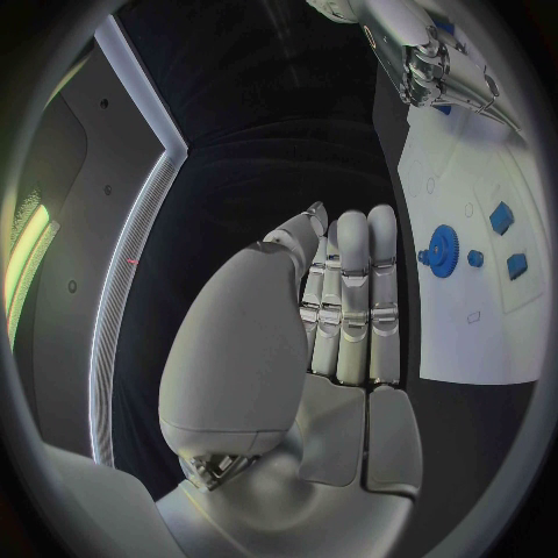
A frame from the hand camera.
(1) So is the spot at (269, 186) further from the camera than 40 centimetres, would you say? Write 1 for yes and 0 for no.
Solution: 1
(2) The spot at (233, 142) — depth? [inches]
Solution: about 41.5 inches
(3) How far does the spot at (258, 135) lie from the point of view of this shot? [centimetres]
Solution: about 96.6 centimetres
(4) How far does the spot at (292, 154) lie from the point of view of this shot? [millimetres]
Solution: about 811 millimetres
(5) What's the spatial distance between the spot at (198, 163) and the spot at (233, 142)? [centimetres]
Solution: about 39.4 centimetres
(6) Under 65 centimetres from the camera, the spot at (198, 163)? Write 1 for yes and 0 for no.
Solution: 0
